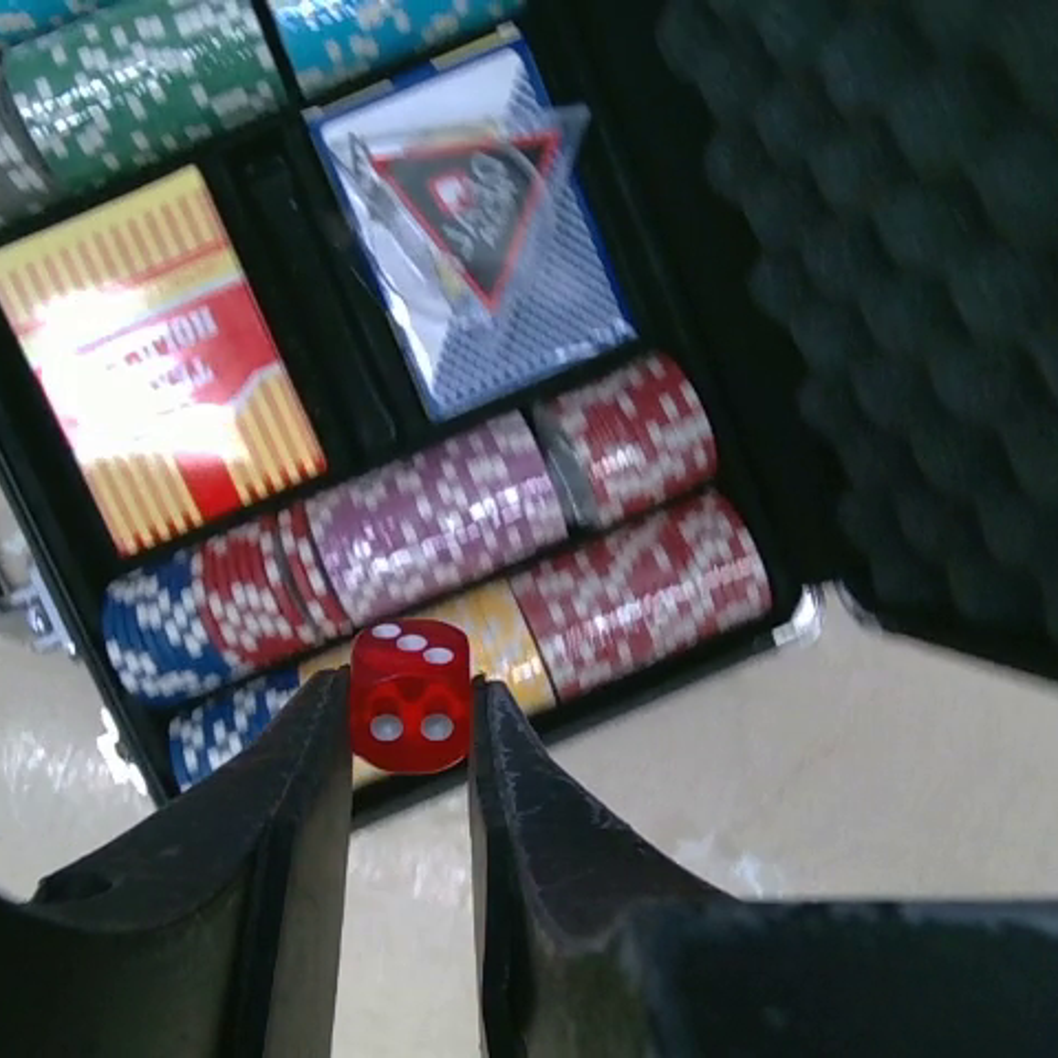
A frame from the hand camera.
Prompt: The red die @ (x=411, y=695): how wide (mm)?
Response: 16

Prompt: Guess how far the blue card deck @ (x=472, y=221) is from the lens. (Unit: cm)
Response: 25.4

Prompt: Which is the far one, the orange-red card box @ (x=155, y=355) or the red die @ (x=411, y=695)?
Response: orange-red card box

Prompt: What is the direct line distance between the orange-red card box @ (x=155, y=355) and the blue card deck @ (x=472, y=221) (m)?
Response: 0.096

